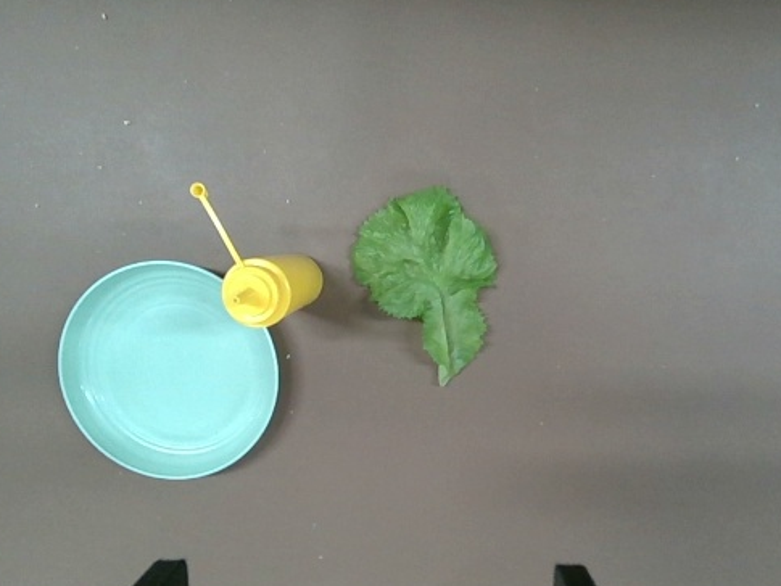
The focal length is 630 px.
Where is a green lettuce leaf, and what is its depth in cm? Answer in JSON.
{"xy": [422, 256], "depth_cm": 54.2}
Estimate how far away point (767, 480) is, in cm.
57.9
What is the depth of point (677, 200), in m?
0.540
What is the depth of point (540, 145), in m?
0.536
